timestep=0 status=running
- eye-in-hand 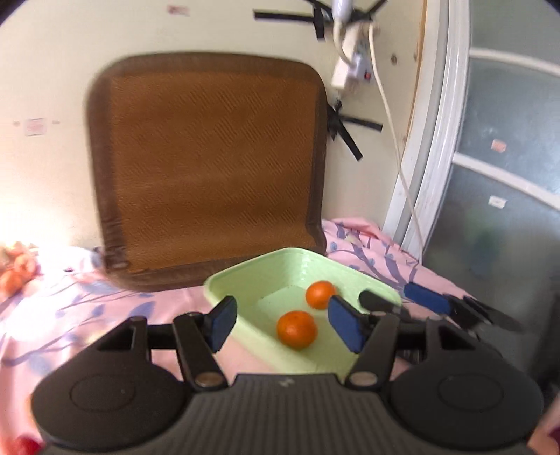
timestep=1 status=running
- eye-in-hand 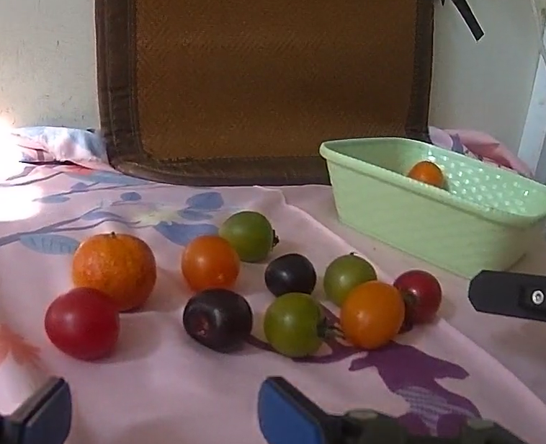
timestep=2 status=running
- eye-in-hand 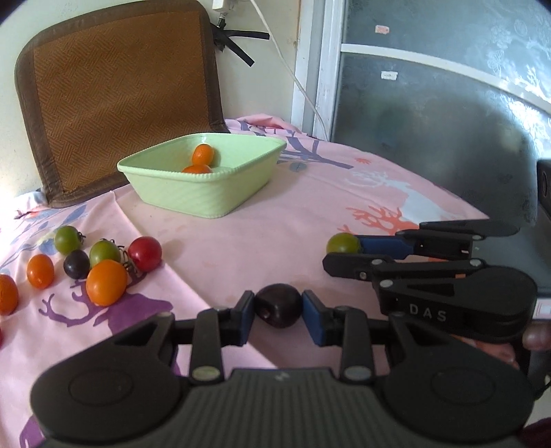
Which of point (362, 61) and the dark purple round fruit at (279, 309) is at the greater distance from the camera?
point (362, 61)
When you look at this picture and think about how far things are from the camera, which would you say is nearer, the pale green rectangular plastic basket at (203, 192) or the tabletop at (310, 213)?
pale green rectangular plastic basket
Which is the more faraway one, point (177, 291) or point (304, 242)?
point (304, 242)
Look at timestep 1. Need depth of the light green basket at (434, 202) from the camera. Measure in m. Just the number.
0.334
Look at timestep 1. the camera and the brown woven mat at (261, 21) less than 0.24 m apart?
no
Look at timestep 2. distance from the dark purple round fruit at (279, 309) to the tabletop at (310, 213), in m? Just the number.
0.158
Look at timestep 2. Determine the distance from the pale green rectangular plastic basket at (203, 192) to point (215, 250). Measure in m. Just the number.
0.055
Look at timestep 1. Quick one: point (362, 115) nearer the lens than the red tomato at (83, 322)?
no
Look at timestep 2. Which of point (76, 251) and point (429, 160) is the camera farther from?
point (429, 160)
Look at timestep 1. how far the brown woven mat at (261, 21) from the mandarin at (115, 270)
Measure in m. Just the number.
0.363
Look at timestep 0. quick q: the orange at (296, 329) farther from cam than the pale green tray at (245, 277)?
no
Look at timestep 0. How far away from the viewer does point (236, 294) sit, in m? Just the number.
0.289
